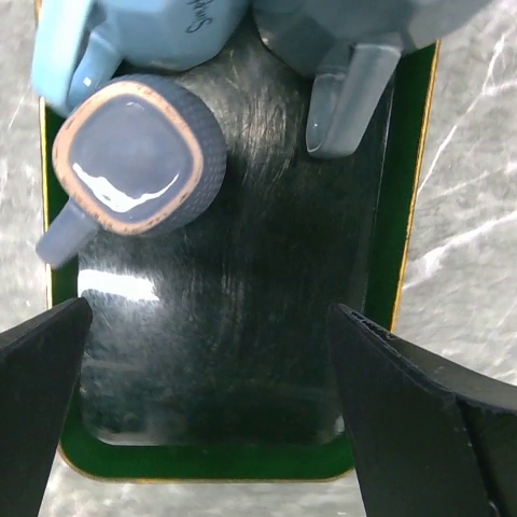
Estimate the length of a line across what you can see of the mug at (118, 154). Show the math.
Actual size ≈ 4.7 cm
Opposite edges: (98, 89), (143, 235)
Apparent size = √((143 - 98)² + (235 - 89)²) = 153 px
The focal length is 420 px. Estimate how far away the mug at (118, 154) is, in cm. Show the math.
Depth = focal length × actual size / apparent size = 420 × 4.7 / 153 = 12.9 cm
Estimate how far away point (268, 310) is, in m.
0.240
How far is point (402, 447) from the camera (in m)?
0.086
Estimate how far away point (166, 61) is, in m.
0.187
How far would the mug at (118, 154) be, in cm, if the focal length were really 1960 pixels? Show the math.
Depth = focal length × actual size / apparent size = 1960 × 4.7 / 153 = 60.2 cm
